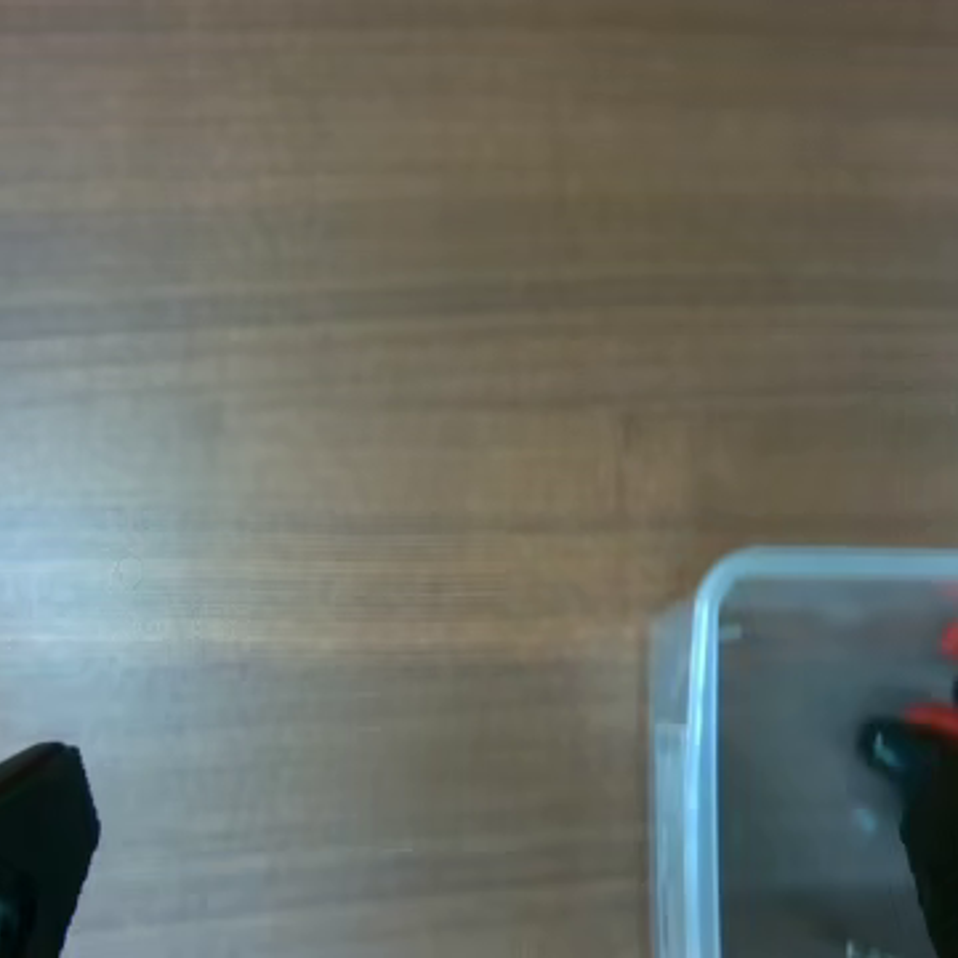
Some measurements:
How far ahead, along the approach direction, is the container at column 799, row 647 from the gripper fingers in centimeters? 21.0
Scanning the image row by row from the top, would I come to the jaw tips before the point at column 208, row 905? yes
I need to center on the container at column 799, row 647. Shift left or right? right
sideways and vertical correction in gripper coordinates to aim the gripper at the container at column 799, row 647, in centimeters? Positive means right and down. (11.7, 13.9)
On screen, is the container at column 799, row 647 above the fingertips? yes
